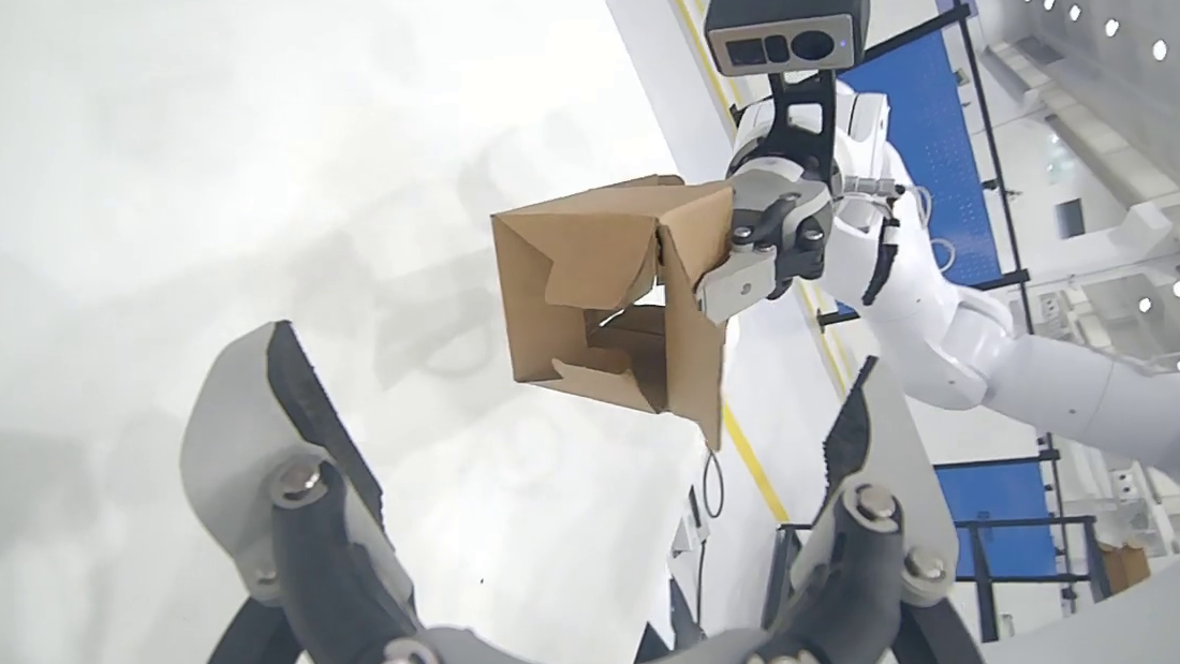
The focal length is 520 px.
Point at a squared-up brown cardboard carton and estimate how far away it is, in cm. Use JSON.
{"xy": [575, 276], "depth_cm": 20.3}
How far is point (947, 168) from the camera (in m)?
2.591
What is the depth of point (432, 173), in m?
0.349
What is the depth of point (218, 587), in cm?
20.8
